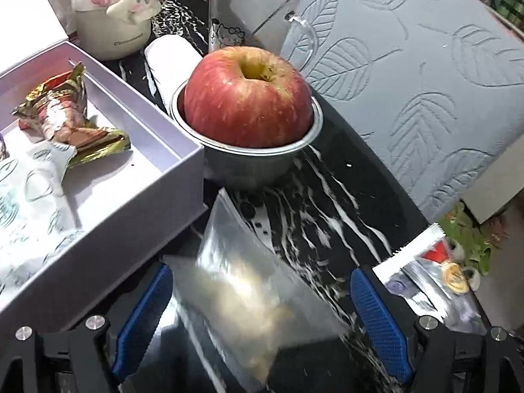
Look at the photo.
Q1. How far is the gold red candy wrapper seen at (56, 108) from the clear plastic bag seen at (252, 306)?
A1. 18.1 cm

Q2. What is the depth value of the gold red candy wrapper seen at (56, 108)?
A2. 14.1 cm

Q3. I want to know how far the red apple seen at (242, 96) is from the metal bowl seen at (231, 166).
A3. 4.1 cm

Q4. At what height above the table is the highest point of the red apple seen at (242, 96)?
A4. 8.3 cm

